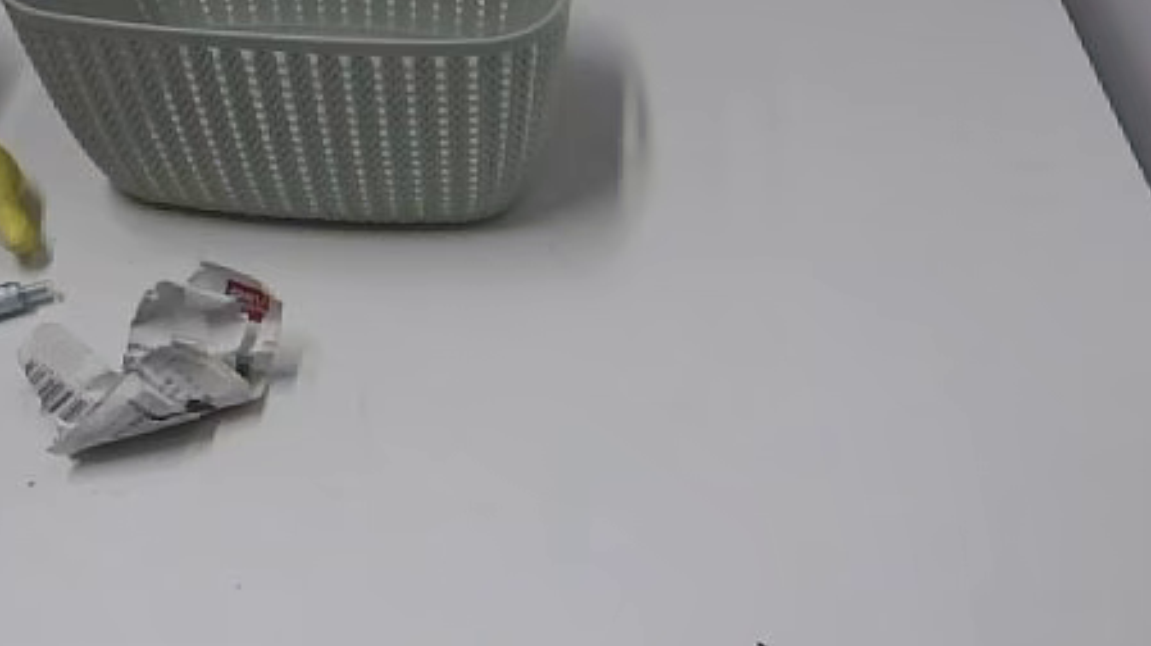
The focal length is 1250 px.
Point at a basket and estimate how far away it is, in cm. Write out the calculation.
Location: (296, 75)
Edges: (42, 78), (554, 78)
Size in the image = 554 - 42 = 512 px
Physical size ≈ 18.6 cm
Depth = focal length × physical size / size in the image = 1250 × 18.6 / 512 = 45.4 cm
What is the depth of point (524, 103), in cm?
46.3
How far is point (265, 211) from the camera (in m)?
0.497
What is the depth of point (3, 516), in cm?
41.2
